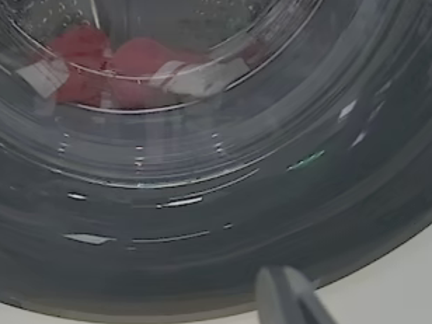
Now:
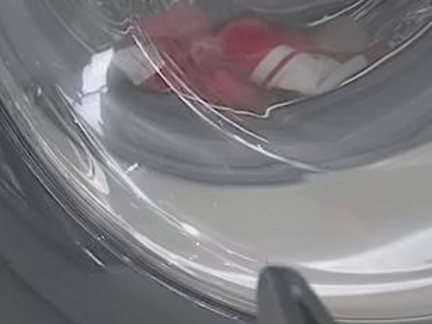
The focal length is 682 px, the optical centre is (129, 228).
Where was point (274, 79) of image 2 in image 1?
[167, 86]
